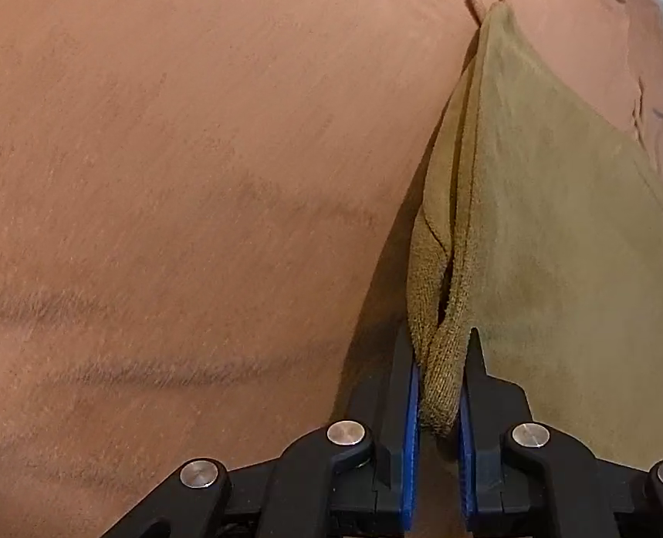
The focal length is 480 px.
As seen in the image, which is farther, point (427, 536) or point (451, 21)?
point (451, 21)

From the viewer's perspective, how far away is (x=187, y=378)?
0.452 feet

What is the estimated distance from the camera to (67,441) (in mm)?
112

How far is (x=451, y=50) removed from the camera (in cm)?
27.6

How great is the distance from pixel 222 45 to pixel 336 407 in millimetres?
149

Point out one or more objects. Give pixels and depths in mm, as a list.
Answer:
- bed (120, 144): 147 mm
- olive cloth (583, 238): 268 mm

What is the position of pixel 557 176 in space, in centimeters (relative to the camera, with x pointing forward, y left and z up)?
(27.4, -14.3, 5.8)

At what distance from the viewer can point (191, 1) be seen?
0.585ft

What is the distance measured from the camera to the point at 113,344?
12.9 centimetres

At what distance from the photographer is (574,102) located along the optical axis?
0.331m

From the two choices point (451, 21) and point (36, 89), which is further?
point (451, 21)

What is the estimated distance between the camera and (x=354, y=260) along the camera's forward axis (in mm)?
185

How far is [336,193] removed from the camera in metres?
0.191

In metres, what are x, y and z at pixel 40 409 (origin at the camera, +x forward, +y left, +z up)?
(0.111, 0.082, -0.040)

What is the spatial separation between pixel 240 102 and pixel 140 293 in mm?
86

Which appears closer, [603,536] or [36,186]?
[603,536]

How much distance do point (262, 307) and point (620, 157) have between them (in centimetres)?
33.7

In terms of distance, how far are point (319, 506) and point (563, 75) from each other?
42.2cm
